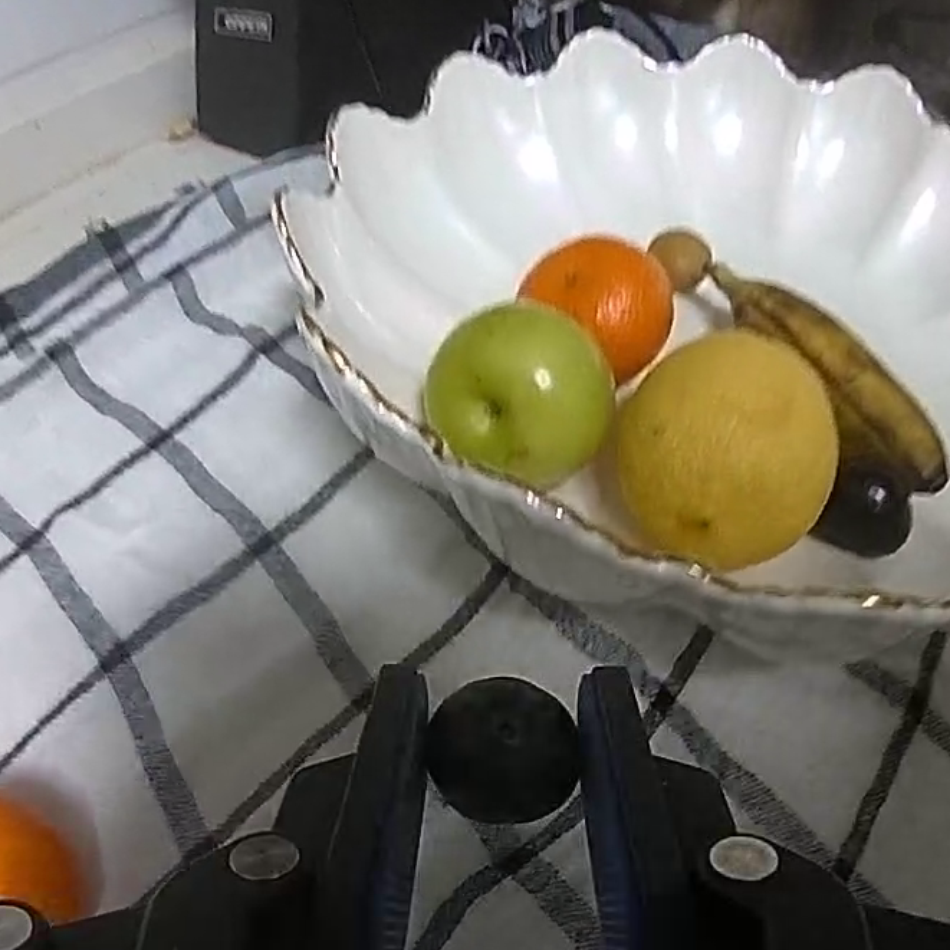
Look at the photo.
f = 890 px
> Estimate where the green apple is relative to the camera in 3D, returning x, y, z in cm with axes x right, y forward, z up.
(0.3, 21.1, 1.9)
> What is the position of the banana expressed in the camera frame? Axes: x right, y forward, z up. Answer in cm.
(10.3, 22.5, 1.1)
